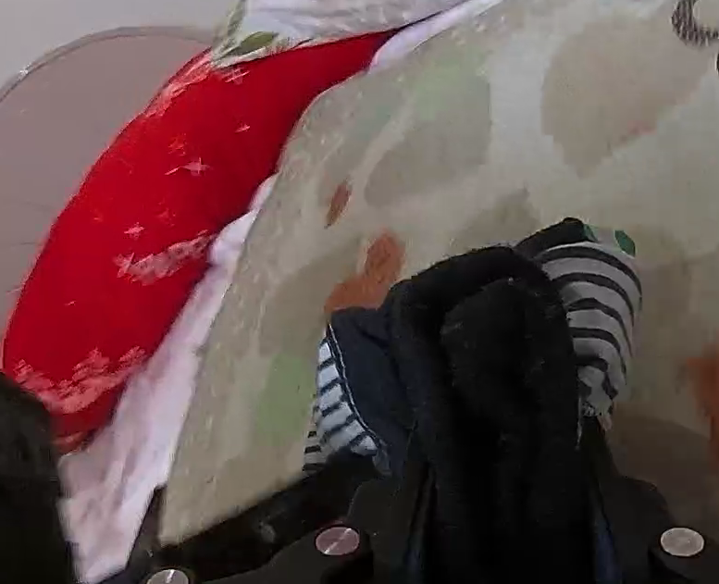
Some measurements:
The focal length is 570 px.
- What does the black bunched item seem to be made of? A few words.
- Soft fabric
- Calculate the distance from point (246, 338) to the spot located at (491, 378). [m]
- ~0.446m
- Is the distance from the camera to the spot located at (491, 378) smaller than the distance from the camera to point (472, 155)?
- yes
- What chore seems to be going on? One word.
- Laundry
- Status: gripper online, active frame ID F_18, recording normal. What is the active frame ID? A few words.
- F_18
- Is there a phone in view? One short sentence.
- No, there is no phone in view.
